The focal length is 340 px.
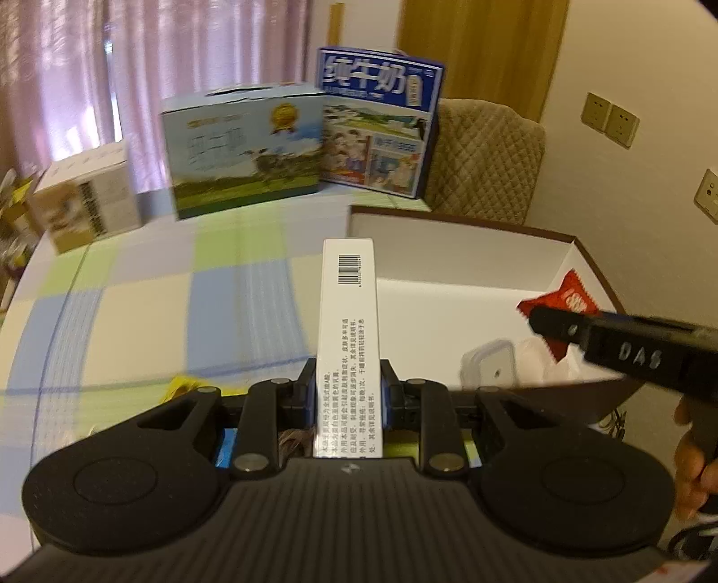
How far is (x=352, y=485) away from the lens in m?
0.05

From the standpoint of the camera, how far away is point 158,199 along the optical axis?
577mm

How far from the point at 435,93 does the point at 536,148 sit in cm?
47.6

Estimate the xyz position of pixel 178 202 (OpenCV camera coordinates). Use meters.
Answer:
(-0.295, -0.142, 0.509)

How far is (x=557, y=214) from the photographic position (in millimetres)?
822

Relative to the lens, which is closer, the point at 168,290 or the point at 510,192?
the point at 168,290

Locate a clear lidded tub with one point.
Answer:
(487, 366)

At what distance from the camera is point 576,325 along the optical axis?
0.478 ft

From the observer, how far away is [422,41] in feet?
1.83

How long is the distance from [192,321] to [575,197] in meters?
0.94

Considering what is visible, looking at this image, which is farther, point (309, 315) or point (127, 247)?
point (127, 247)

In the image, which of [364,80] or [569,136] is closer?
[364,80]

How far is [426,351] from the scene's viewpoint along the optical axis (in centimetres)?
39.6

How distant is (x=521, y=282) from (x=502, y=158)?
0.46 metres

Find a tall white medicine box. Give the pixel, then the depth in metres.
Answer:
(348,341), 0.135 metres

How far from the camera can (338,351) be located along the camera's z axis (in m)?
0.13

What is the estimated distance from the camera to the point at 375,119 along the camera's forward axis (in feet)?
1.84

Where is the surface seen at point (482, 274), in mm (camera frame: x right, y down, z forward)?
(195, -16, 468)

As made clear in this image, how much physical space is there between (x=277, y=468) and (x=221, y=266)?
1.462 ft
